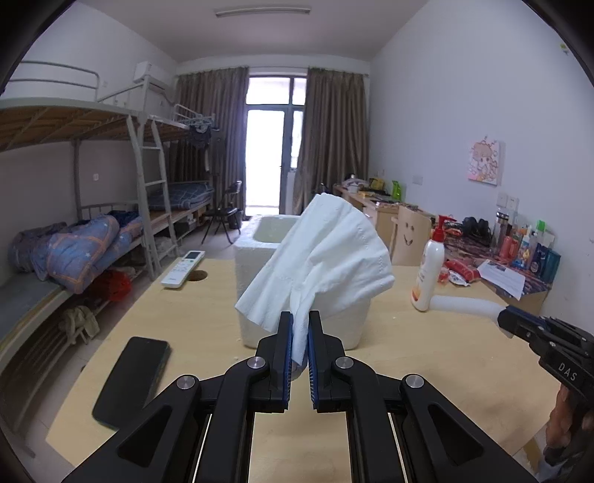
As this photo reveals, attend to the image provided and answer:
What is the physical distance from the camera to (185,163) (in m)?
3.248

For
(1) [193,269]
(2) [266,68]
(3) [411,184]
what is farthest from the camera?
(2) [266,68]

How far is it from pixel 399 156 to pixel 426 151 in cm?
60.8

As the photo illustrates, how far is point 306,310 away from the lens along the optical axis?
0.117 meters

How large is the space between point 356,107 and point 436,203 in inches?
95.14

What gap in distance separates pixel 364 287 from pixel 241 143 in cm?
372.7

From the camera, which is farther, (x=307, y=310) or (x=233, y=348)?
(x=233, y=348)

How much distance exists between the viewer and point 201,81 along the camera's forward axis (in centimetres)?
272.3

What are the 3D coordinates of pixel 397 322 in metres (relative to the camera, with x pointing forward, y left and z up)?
(0.387, -0.183, -0.119)

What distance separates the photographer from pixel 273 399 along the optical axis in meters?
0.067

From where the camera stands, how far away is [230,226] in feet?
10.632

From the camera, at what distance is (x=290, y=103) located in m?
3.129

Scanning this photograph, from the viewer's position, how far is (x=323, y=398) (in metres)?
0.066

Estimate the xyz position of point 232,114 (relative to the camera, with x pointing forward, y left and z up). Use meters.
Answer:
(3.020, 1.056, 2.290)

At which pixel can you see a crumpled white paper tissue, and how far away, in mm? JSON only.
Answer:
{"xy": [319, 256], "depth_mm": 141}

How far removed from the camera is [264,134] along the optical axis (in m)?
3.337

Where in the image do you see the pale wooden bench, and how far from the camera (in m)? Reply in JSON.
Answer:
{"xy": [427, 356], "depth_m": 0.301}

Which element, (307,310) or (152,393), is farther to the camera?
(152,393)

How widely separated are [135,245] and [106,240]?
1.649ft

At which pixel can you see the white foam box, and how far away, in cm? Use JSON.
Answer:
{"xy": [256, 256], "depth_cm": 25.3}
